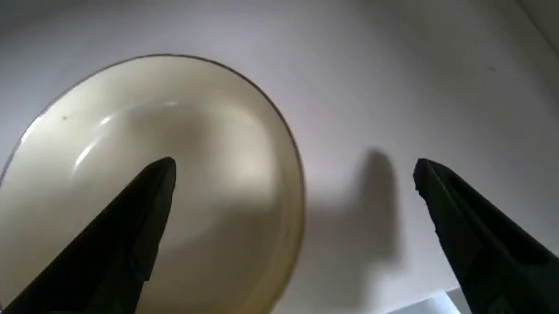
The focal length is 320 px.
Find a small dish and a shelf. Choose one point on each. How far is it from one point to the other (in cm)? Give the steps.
Small dish: at (211, 194), depth ≈ 16.2 cm
Shelf: at (421, 87), depth ≈ 15.5 cm
Gap across the image ≈ 11.7 cm
Depth gap = 16.2 - 15.5 = 0.7 cm
Straight-line distance = √(gap across the image² + depth gap²) = √(11.7² + 0.7²) = 11.7 cm
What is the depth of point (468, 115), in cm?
14.9
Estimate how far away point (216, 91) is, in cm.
15.9
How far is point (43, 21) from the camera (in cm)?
20.8
